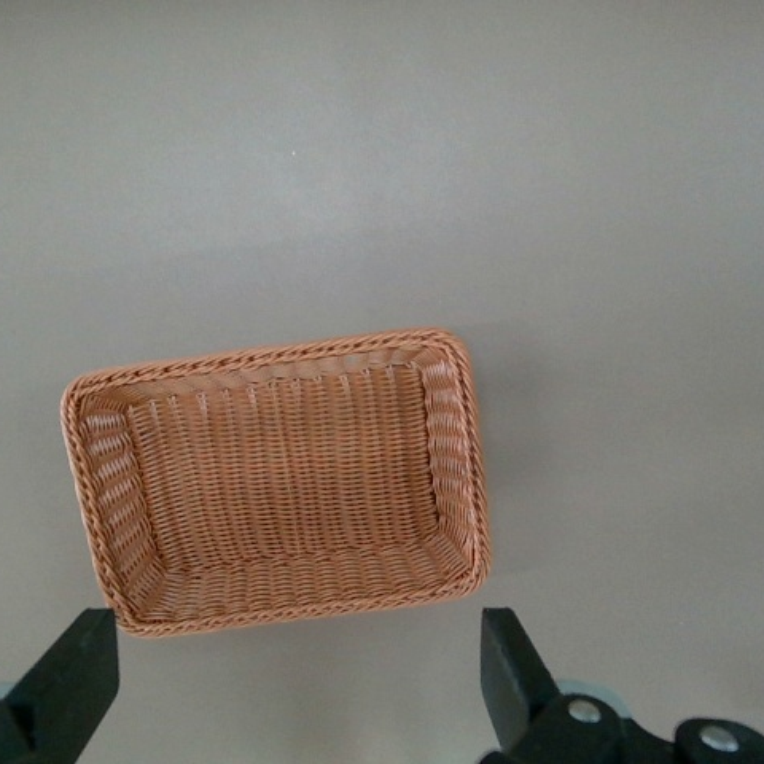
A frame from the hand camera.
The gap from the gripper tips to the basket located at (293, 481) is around 41.7 cm.
